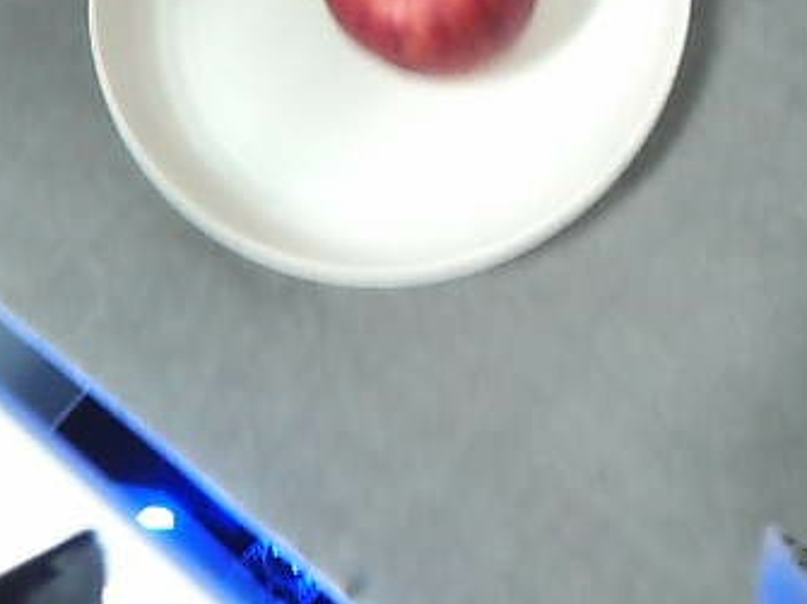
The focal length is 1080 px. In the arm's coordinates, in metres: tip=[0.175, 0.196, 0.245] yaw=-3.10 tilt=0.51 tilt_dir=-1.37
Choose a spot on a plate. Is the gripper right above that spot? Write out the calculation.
Plate: at (343, 167)
Where the gripper would land: (509, 520)
Offset right in the image: about -0.057 m
Offset up in the image: about 0.120 m
Image right, in the arm's axes = (cos(yaw), sin(yaw)) = (cos(-3.10), sin(-3.10)) = (-0.999, -0.042)
Image up, in the arm's axes = (-sin(yaw), cos(yaw)) = (0.042, -0.999)
Move = offset right * image right + offset up * image up = -0.057 * (-0.999, -0.042) + 0.120 * (0.042, -0.999) = (0.062, -0.117) m
Target = tip + move = (0.175, 0.196) + (0.062, -0.117) = (0.237, 0.079) m
Length of the move = sqrt(0.062^2 + (-0.117)^2) = 0.132 m
Lined up (within 0.02 m)? 0.132 >= 0.02, so no
